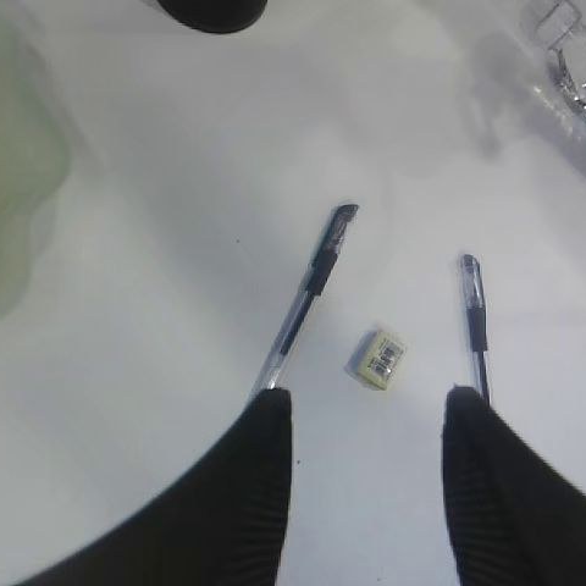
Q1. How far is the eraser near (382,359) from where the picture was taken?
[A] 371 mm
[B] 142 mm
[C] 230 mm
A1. A

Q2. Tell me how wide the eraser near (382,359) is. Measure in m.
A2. 0.023 m

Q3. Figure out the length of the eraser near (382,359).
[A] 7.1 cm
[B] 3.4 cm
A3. B

